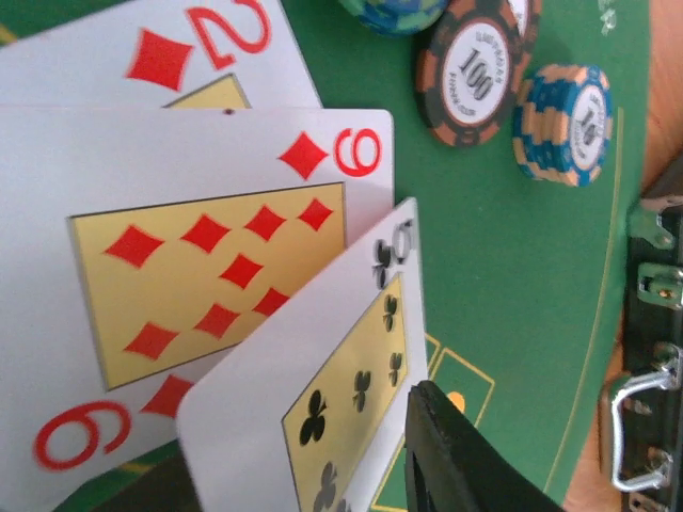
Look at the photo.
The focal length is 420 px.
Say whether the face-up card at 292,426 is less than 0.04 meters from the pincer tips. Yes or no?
Yes
